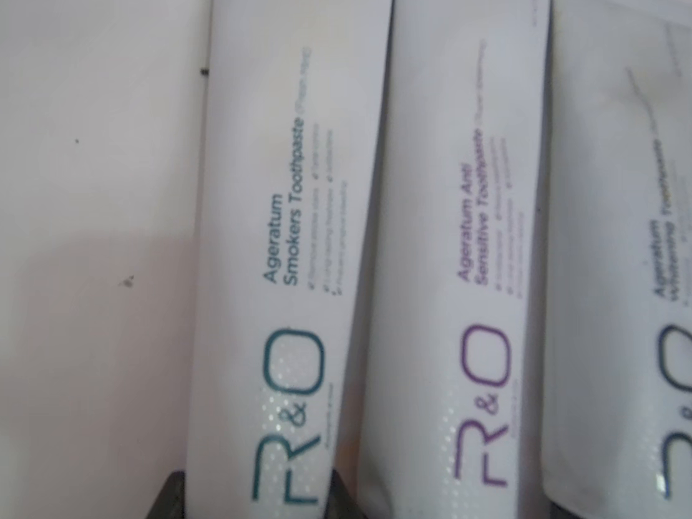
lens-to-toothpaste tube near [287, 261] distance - 8.6 cm
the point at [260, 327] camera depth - 8.3 cm
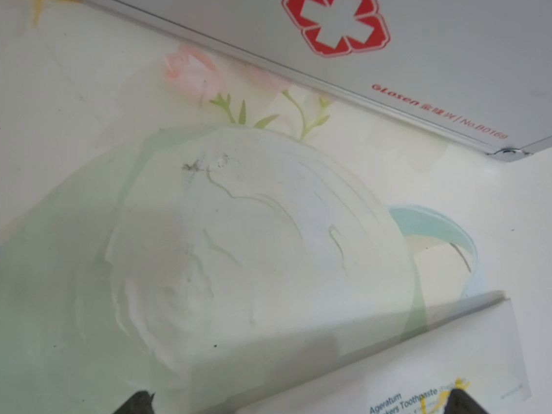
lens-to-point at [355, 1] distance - 11.1 cm
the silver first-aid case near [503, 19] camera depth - 9.9 cm
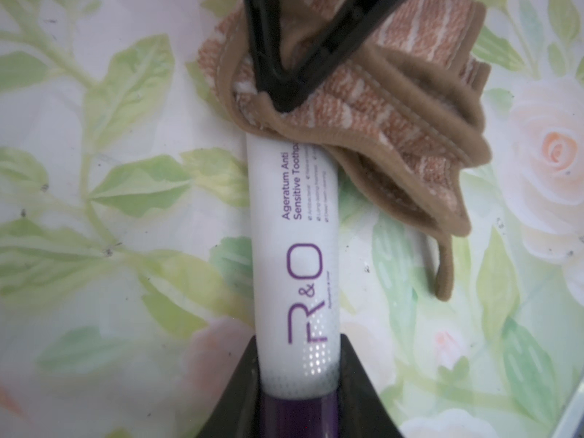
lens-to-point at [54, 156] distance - 9.7 cm
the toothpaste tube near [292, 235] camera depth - 8.6 cm
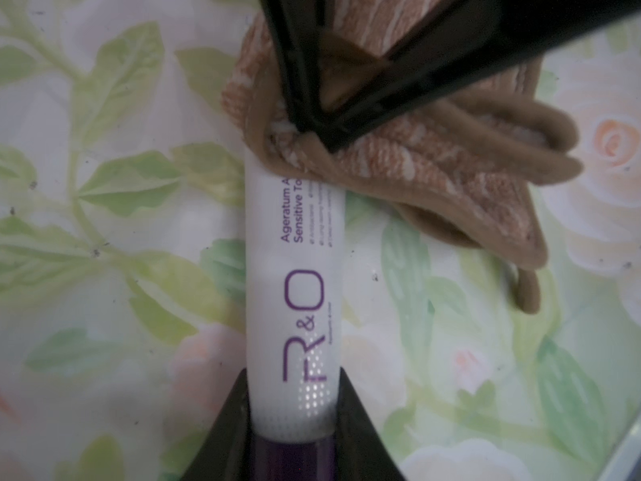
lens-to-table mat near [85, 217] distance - 8.9 cm
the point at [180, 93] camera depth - 10.2 cm
